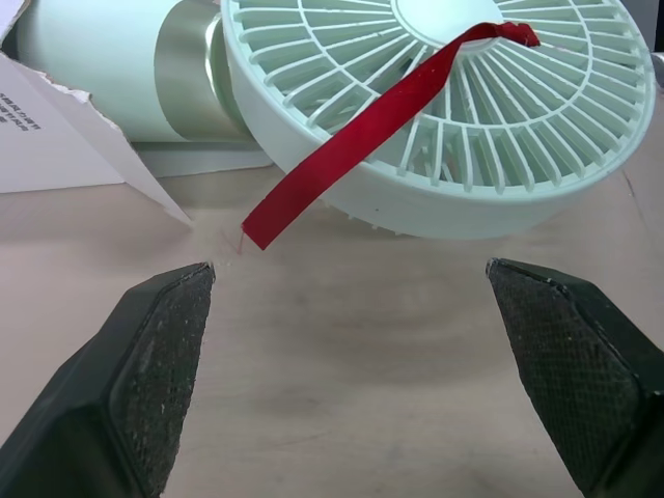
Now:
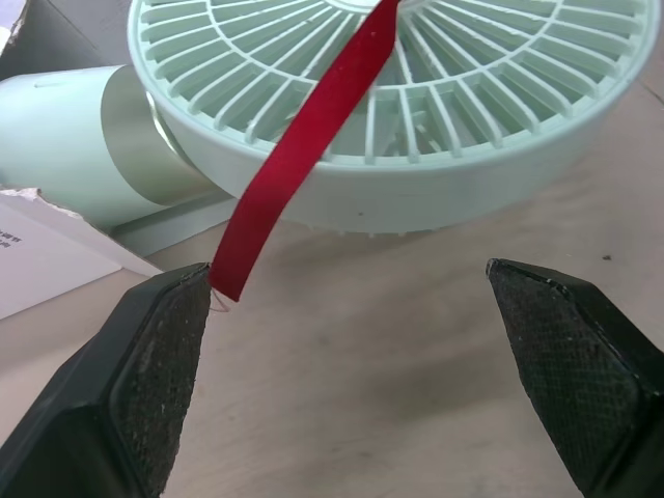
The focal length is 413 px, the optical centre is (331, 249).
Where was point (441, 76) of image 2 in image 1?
[473, 121]
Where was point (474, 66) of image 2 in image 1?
[500, 122]
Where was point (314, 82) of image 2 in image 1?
[374, 93]
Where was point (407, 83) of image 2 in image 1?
[445, 118]
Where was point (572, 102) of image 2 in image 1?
[562, 174]
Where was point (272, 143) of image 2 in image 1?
[327, 133]
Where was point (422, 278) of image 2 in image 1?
[399, 272]
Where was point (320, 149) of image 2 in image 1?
[365, 152]
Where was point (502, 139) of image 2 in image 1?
[504, 188]
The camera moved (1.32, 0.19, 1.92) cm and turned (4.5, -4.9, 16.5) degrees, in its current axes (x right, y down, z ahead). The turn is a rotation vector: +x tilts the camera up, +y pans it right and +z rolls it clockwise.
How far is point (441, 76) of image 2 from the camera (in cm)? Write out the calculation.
Match in image 1: (473, 121)
Lens distortion: small
With the camera's turn undone = (473, 121) rotated by (-4.5, 4.9, -16.5) degrees = (471, 112)
Shift in y = 112 - 76 = 36 px
Pixels from centre = 112 - 249 = -137 px
Depth = (focal length * move down - pixels from centre * move ahead) / shift = (413 * 0.19 - (-137) * 1.92) / 36 = (78.47 - (-263.04)) / 36 = 341.51 / 36 = 9.5 cm
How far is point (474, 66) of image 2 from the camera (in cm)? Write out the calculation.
Match in image 1: (500, 122)
Lens distortion: small
With the camera's turn undone = (500, 122) rotated by (-4.5, 4.9, -16.5) degrees = (498, 105)
Shift in y = 105 - 66 = 39 px
Pixels from centre = 105 - 249 = -144 px
Depth = (focal length * move down - pixels from centre * move ahead) / shift = (413 * 0.19 - (-144) * 1.92) / 39 = (78.47 - (-276.48)) / 39 = 354.95 / 39 = 9.1 cm
